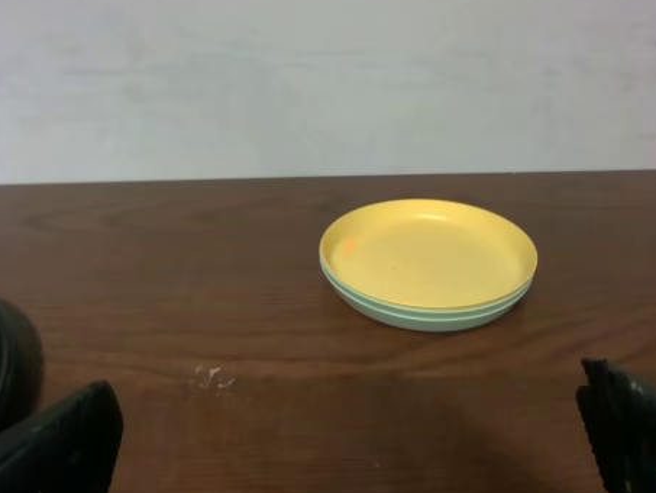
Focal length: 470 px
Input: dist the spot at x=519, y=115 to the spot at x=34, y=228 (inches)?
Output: 23.0 in
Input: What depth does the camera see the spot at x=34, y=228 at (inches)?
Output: 20.4 in
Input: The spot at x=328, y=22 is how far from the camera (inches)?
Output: 20.7 in
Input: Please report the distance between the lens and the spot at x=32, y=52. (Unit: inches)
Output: 21.2 in
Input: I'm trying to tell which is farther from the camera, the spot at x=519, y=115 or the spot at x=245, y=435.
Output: the spot at x=519, y=115
